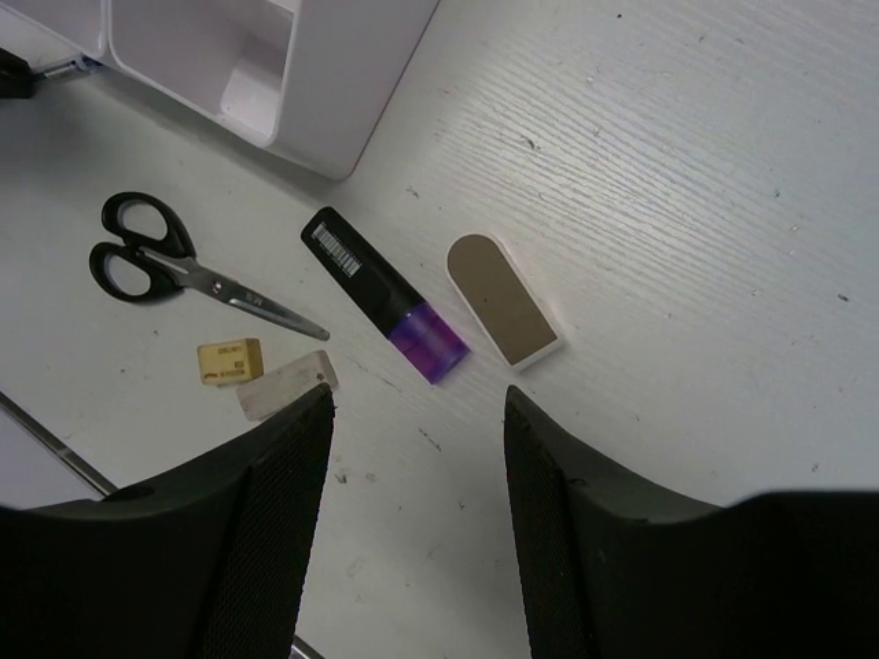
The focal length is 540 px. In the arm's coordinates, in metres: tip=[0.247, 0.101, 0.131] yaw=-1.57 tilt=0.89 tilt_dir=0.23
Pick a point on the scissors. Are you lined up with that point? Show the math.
Scissors: at (172, 268)
Going straight down, the gripper lands at: (492, 365)
Error right in the picture ≈ -0.186 m
Error up in the picture ≈ 0.051 m
Picture right, in the arm's axes = (cos(yaw), sin(yaw)) = (cos(-1.57), sin(-1.57)) = (0.001, -1.000)
Picture up, in the arm's axes = (-sin(yaw), cos(yaw)) = (1.000, 0.001)
Move = error right × picture right + error up × picture up = -0.186 × (0.001, -1.000) + 0.051 × (1.000, 0.001) = (0.051, 0.186) m
Target = tip + move = (0.247, 0.101) + (0.051, 0.186) = (0.298, 0.287) m
Length of the move = √(0.051² + 0.186²) = 0.193 m
Lined up (within 0.02 m)? 0.193 ≥ 0.02, so no
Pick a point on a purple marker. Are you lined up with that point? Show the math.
Purple marker: at (389, 301)
Going straight down, the gripper lands at: (492, 365)
Error right in the picture ≈ -0.049 m
Error up in the picture ≈ 0.031 m
Picture right, in the arm's axes = (cos(yaw), sin(yaw)) = (cos(-1.57), sin(-1.57)) = (0.001, -1.000)
Picture up, in the arm's axes = (-sin(yaw), cos(yaw)) = (1.000, 0.001)
Move = error right × picture right + error up × picture up = -0.049 × (0.001, -1.000) + 0.031 × (1.000, 0.001) = (0.031, 0.049) m
Target = tip + move = (0.247, 0.101) + (0.031, 0.049) = (0.278, 0.150) m
Length of the move = √(0.031² + 0.049²) = 0.058 m
Lined up (within 0.02 m)? 0.058 ≥ 0.02, so no
